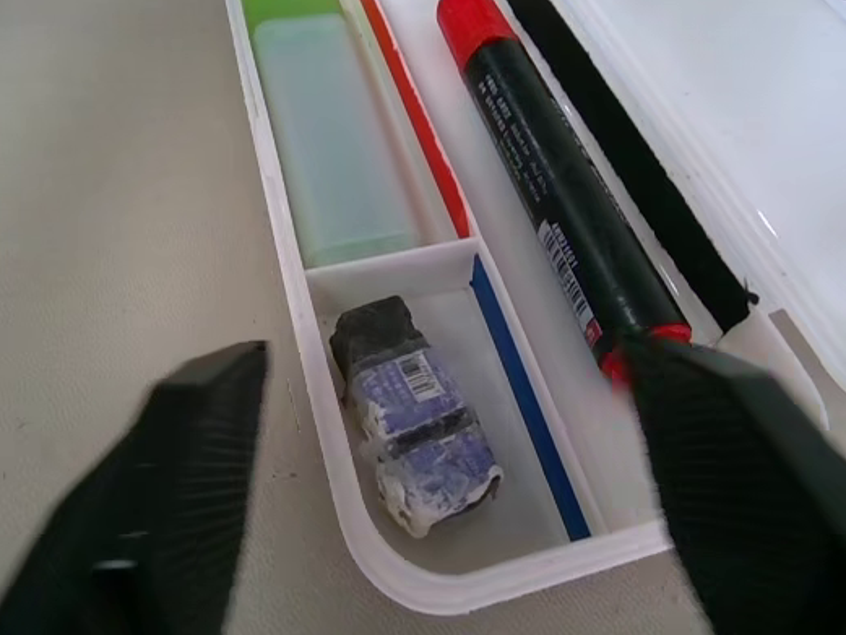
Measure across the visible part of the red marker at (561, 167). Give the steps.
Actual span ≈ 1.7 cm
Endpoints: (516, 190), (587, 155)
Span in pixels = sqrt((587 - 516)^2 + (190 - 155)^2) = 79 px
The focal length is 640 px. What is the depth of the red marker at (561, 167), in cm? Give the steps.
Distance from the camera = focal length * actual span / span in pixels = 640 * 1.7 / 79 = 13.8 cm
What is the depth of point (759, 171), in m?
0.13
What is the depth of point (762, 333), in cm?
12.1
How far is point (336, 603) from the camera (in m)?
0.11
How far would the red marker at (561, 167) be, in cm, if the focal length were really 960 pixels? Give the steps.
Distance from the camera = focal length * actual span / span in pixels = 960 * 1.7 / 79 = 20.7 cm
